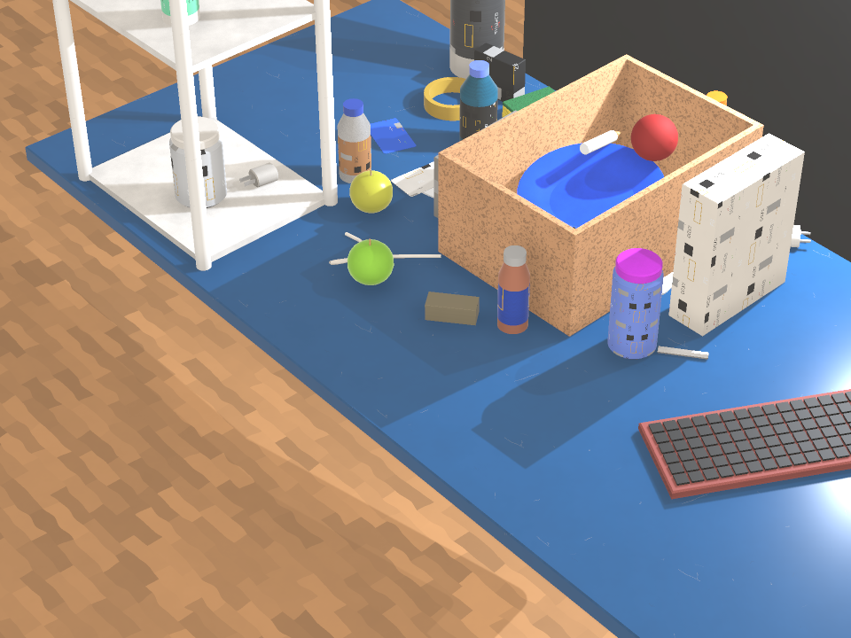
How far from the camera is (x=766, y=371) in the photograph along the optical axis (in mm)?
2445

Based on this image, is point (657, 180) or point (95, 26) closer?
point (657, 180)

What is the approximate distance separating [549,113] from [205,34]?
51.0 centimetres

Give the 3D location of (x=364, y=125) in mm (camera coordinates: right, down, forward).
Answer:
(-90, -286, 2732)

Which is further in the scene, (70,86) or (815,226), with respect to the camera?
(815,226)

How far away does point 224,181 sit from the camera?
8.906 feet

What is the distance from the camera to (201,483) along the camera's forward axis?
3.454m

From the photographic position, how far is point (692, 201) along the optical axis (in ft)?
7.864

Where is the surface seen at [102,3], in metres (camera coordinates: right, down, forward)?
(-0.446, -0.435, 2.556)

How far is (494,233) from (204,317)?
142.6 cm

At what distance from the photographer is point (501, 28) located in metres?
2.971

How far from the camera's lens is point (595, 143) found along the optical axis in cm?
263.1

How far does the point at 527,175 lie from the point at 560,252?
0.803 feet

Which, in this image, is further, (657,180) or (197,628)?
(197,628)

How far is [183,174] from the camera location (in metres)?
2.674

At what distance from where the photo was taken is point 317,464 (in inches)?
137.48

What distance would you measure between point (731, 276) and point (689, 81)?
0.851 metres
